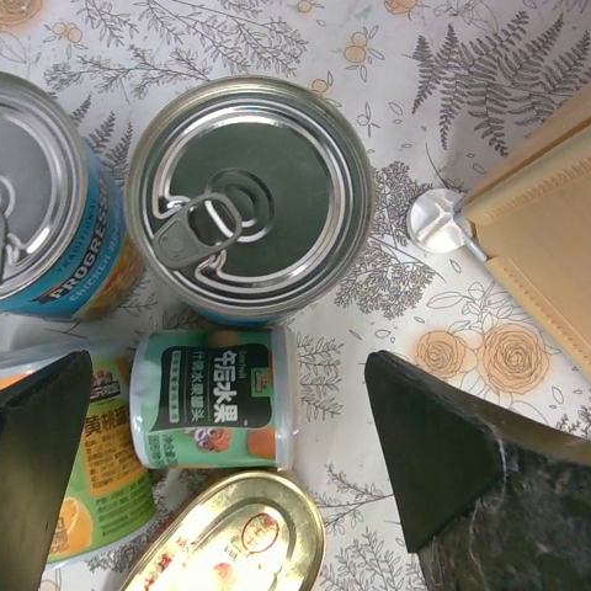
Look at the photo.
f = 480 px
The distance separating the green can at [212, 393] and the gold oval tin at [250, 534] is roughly 3 inches.
